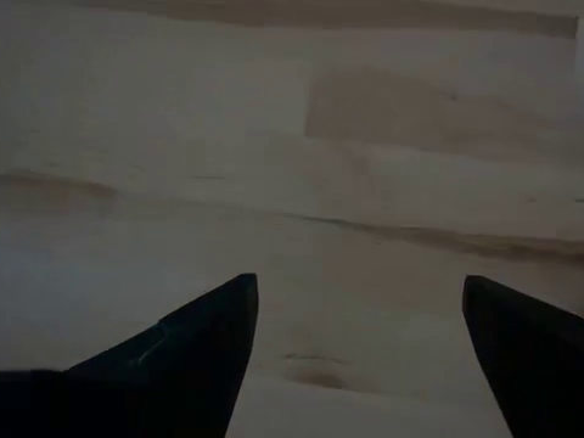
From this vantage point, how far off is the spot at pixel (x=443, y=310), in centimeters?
21.4 centimeters.
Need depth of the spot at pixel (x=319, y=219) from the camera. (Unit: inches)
9.0 inches.
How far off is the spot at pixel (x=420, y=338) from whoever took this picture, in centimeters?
21.4 centimeters.
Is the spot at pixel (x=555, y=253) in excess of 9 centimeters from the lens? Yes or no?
Yes.
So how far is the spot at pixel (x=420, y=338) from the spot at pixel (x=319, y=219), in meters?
0.087 meters.
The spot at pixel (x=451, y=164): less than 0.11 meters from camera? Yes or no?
No.
